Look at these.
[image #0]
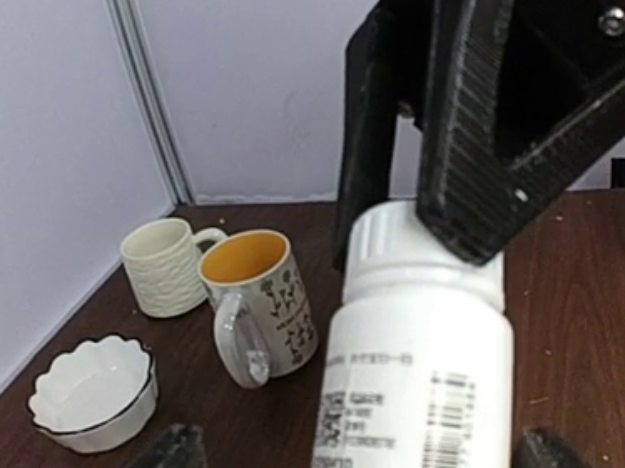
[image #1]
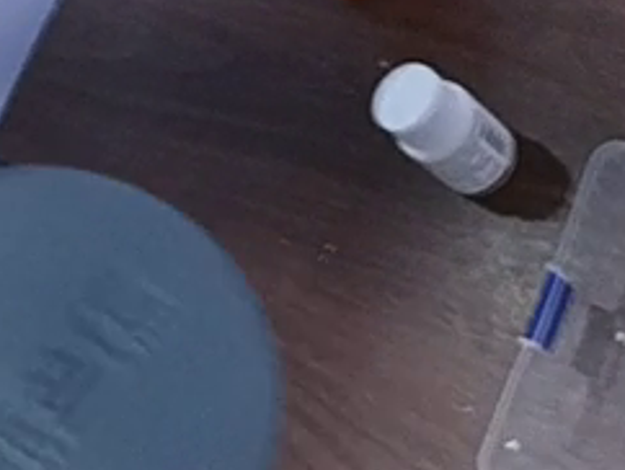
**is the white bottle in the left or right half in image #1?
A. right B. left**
A

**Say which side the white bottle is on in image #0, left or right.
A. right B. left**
A

